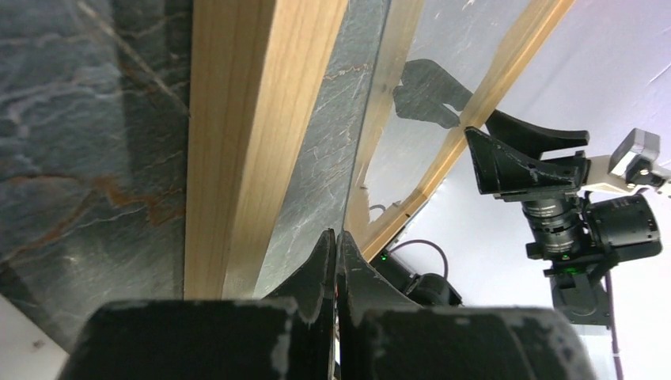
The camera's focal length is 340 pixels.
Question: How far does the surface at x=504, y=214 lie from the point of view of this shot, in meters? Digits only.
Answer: 0.743

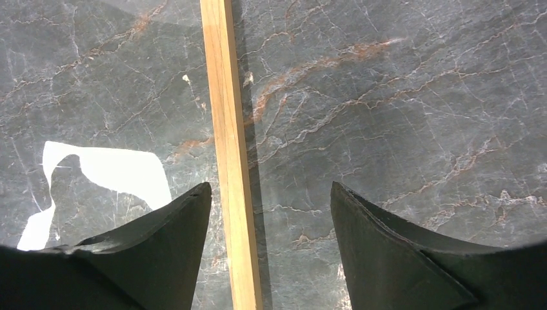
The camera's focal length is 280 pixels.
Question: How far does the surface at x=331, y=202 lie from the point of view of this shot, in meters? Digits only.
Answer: 0.147

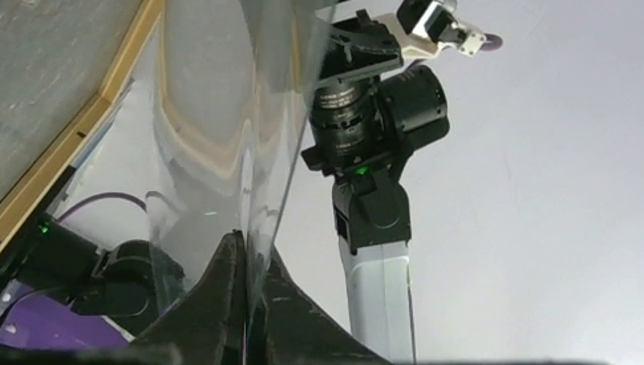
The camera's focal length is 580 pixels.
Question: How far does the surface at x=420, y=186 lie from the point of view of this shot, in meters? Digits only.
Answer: 0.823

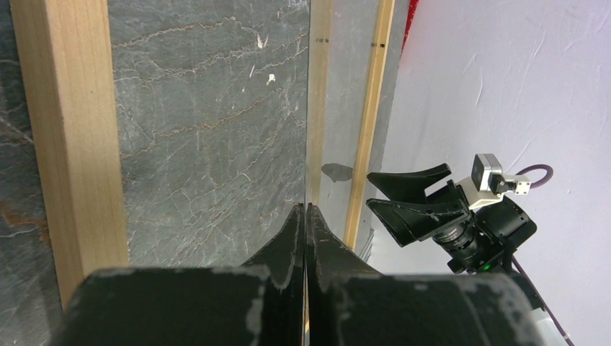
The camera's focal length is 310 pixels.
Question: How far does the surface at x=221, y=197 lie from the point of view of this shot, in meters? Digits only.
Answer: 0.179

